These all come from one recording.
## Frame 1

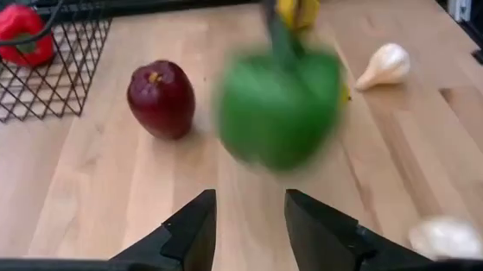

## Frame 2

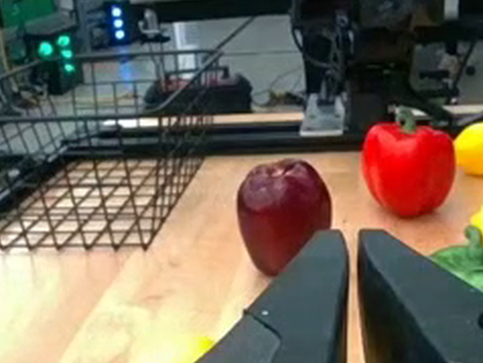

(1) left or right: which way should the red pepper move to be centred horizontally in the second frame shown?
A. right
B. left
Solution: B
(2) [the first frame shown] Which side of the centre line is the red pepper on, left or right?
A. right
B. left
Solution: B
